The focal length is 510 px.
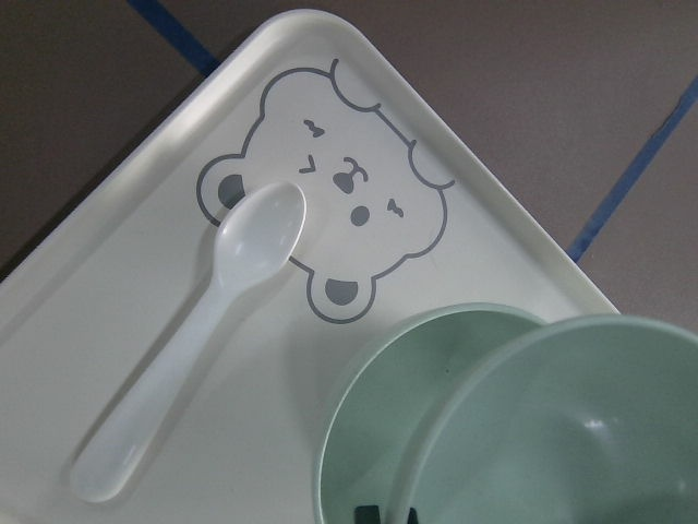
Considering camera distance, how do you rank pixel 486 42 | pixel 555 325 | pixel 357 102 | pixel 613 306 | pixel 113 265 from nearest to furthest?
pixel 555 325, pixel 113 265, pixel 357 102, pixel 486 42, pixel 613 306

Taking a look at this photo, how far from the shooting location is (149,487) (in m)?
0.222

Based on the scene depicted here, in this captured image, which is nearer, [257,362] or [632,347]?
[632,347]

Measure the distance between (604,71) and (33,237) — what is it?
308 mm

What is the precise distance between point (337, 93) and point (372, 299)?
0.102 metres

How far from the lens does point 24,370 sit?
207 millimetres

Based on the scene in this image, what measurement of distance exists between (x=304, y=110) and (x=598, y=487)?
0.671ft

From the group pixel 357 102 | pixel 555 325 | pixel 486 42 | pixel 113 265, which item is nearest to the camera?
pixel 555 325

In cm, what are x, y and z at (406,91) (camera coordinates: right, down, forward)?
(2.8, -8.6, 25.0)

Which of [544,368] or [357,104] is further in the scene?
[357,104]

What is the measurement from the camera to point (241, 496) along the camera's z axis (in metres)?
0.234

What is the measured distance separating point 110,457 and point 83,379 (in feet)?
0.116

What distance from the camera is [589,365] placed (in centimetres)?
19.0

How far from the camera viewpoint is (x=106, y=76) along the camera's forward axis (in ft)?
0.715

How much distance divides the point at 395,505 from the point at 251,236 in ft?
0.414

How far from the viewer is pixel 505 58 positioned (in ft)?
0.898

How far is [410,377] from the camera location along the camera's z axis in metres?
0.238

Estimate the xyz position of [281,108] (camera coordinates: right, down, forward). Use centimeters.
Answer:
(-3.2, -7.3, 23.7)

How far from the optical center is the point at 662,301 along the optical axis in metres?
0.308

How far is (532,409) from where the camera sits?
0.641 ft

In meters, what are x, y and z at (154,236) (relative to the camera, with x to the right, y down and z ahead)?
(-0.085, -0.013, 0.221)

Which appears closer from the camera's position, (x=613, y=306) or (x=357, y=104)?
(x=357, y=104)

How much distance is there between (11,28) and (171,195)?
0.302ft
